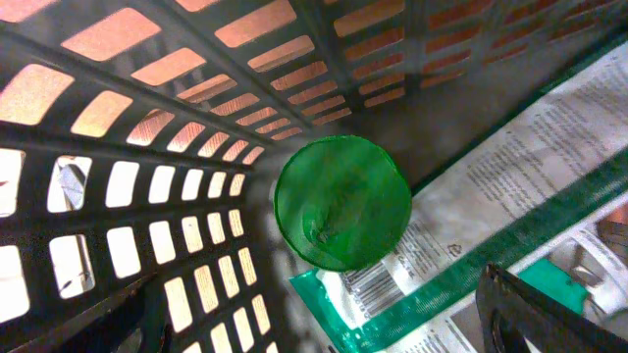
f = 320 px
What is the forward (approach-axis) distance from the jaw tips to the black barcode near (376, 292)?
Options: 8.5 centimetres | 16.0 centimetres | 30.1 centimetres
8.5 centimetres
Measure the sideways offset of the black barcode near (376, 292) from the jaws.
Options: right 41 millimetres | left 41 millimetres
right 41 millimetres
